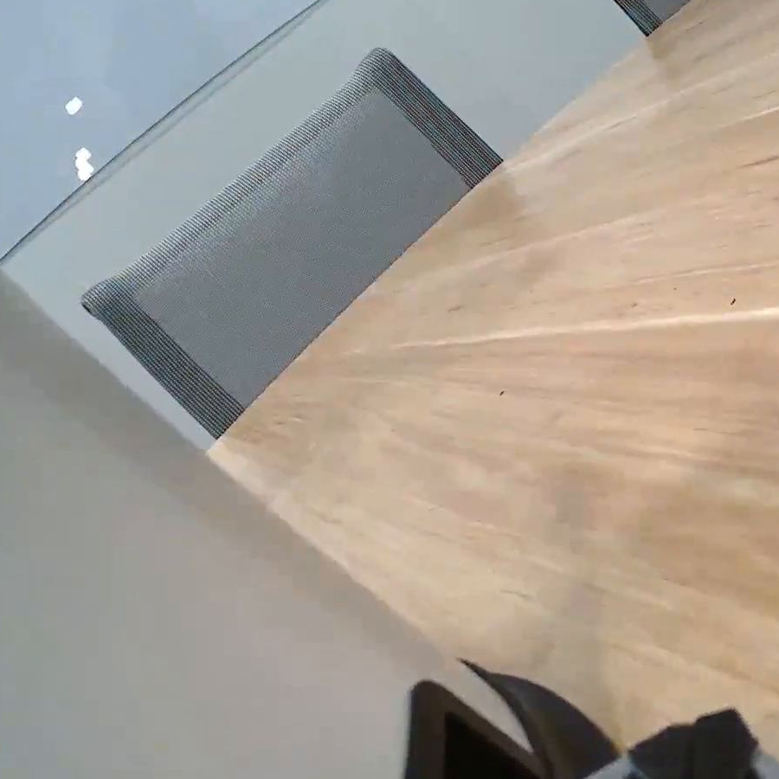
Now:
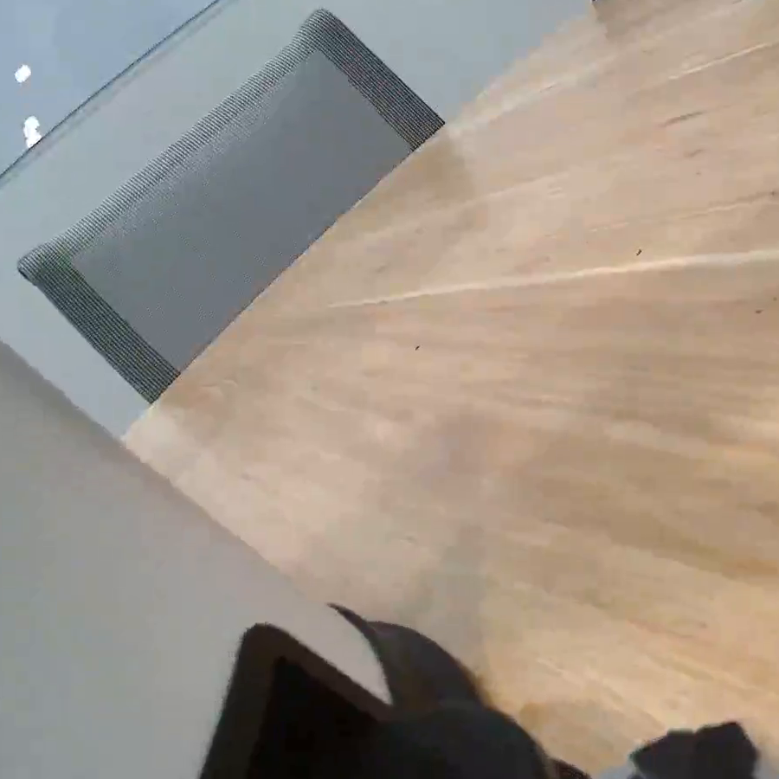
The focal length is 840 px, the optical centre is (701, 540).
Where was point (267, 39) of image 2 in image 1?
[323, 76]
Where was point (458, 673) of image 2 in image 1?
[599, 738]
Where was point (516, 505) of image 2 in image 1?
[629, 562]
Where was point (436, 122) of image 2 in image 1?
[494, 160]
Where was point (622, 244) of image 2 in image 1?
[714, 291]
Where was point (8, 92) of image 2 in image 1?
[59, 123]
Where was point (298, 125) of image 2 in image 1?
[358, 162]
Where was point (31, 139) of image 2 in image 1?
[84, 173]
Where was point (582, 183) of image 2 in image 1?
[661, 226]
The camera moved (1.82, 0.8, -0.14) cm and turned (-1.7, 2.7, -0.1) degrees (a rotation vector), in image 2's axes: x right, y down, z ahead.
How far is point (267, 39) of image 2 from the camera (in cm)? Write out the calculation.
Same point in image 1: (323, 76)
Lens distortion: too large to triangulate
Depth by eye: about 217.9 cm
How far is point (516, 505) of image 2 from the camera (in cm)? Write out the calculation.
Same point in image 1: (629, 562)
Lens distortion: small
Corrected for the turn = (629, 562) rotated by (1.7, -2.7, 0.1) degrees = (589, 537)
Shift in x = 589 - 516 = 73 px
Pixels from centre = 589 - 701 = -112 px
Depth = (focal length * move right - pixels from centre * move ahead) / shift = (840 * 1.82 - (-112) * (-0.14)) / 73 = (1528.8 - 15.68) / 73 = 1513.12 / 73 = 20.7 cm
